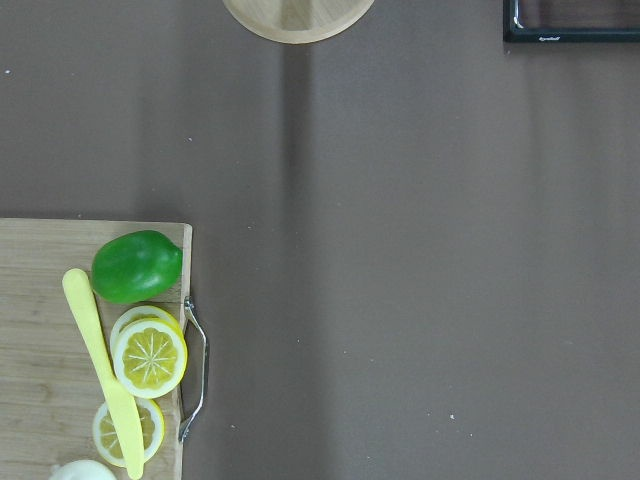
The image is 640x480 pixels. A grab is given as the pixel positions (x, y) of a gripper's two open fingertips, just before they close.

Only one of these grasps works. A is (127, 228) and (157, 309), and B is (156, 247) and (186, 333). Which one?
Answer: A

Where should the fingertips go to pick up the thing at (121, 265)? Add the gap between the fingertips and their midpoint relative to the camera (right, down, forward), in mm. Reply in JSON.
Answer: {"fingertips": [[131, 224], [159, 310]], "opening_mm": 71, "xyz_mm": [-137, 22, 361]}

